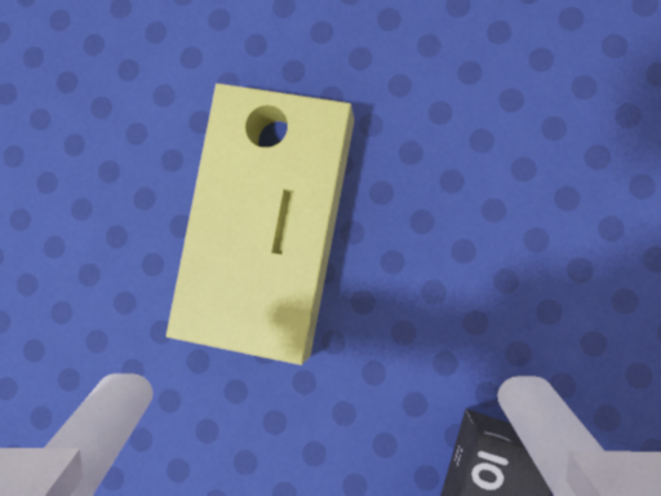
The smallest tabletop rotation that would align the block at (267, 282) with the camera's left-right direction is 79°.
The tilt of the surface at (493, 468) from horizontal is 0°.
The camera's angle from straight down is 7°.
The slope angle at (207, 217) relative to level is 0°.
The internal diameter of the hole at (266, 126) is 0.02 m.
